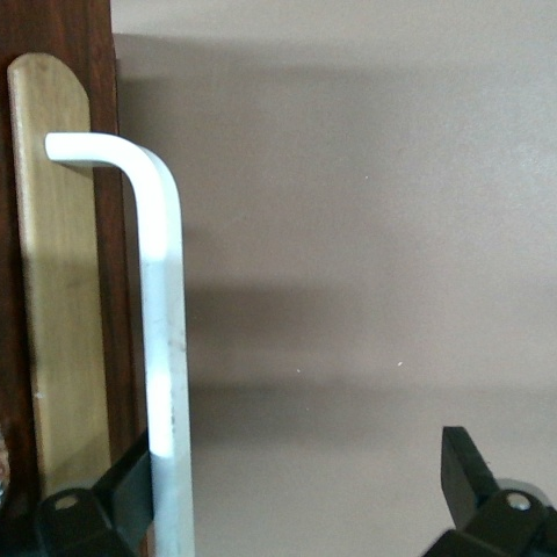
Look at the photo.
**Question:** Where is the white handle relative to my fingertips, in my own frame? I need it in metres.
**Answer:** left: 0.038, up: 0.088, back: 0.036

